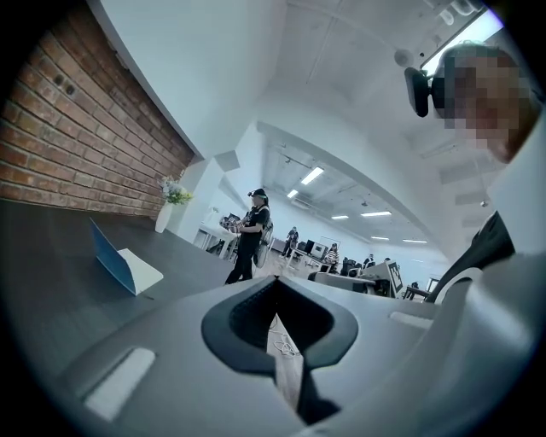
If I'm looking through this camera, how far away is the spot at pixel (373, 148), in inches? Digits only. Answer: 55.8
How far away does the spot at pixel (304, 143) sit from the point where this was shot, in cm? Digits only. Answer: 135.7
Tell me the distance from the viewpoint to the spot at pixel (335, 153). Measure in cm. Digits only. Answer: 132.9
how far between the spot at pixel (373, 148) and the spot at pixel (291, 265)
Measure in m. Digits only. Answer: 4.380
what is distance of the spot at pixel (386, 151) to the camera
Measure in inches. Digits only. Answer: 57.3
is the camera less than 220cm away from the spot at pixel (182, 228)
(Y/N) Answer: Y
